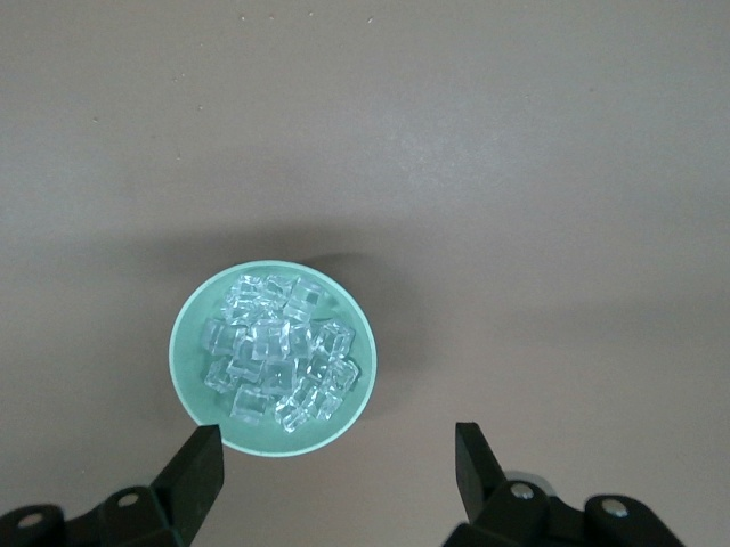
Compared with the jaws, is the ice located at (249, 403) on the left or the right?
left
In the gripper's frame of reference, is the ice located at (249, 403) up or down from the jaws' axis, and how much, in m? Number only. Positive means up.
-0.051
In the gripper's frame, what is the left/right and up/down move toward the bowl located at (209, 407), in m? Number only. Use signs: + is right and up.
[-0.099, -0.050]
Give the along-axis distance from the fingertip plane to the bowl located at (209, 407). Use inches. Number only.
5.6
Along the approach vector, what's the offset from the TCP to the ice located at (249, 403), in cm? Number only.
14.9
